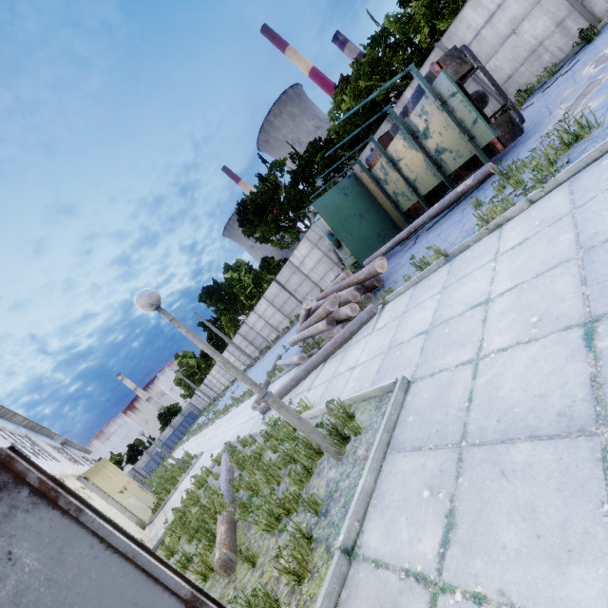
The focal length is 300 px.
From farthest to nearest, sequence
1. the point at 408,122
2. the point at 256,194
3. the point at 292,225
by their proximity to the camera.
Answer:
the point at 256,194
the point at 292,225
the point at 408,122

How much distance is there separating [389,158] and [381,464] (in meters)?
10.0

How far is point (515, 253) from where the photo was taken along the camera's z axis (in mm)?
4078

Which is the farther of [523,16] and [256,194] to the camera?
[256,194]

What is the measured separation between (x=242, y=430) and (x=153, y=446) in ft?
196

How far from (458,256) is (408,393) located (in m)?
3.15

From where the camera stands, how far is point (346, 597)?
8.20ft

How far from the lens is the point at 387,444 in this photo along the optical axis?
3.43 metres

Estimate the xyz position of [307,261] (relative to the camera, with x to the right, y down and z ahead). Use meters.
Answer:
(0.24, -3.04, 21.86)

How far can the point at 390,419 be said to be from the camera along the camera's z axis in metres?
3.60

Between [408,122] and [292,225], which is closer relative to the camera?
[408,122]

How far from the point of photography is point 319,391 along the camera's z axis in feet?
22.9

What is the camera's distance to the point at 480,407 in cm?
273

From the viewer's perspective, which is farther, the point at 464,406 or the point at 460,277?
the point at 460,277

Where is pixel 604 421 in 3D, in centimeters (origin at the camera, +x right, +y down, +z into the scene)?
(182, 71, 184)

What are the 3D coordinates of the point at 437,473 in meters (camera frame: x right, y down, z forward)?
(1.14, 1.45, 2.61)

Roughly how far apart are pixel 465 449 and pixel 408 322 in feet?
10.3

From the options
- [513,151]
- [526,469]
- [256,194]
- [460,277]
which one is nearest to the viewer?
[526,469]

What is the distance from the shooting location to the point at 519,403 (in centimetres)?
242

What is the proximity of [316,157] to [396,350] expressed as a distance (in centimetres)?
2094

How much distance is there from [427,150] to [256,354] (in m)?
29.8

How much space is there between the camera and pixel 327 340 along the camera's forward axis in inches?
375

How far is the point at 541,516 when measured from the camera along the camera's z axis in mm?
1771
